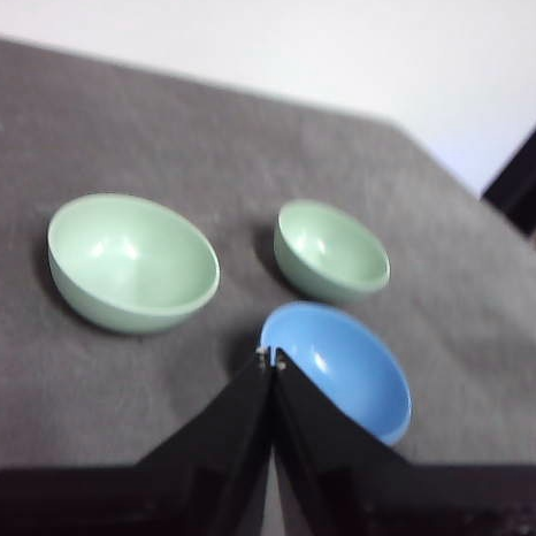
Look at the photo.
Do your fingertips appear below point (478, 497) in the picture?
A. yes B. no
B. no
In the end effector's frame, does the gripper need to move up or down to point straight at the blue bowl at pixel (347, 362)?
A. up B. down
B. down
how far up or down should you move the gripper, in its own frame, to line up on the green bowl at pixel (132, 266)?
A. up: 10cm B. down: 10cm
B. down: 10cm
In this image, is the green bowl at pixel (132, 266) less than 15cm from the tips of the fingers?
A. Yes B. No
B. No
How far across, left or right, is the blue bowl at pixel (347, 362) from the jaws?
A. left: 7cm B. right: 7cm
B. right: 7cm
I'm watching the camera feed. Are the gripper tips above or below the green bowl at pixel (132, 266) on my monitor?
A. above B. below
B. below
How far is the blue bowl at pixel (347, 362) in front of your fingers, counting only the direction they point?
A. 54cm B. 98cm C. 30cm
C. 30cm
